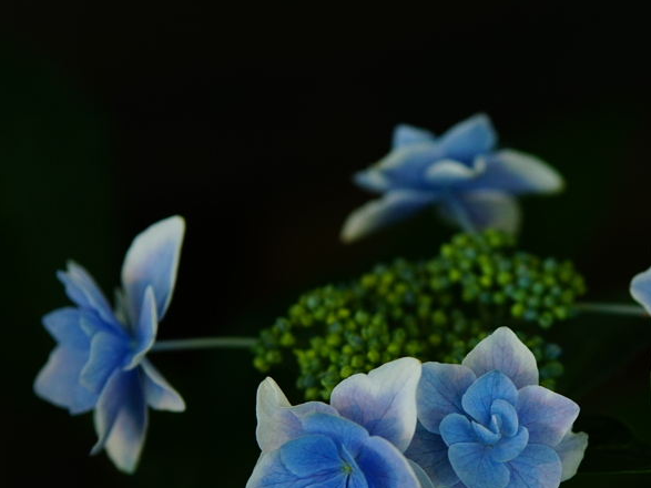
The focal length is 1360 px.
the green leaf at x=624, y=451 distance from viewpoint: 21.5 cm
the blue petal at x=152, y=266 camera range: 22.9 cm
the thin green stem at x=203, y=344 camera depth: 23.4 cm
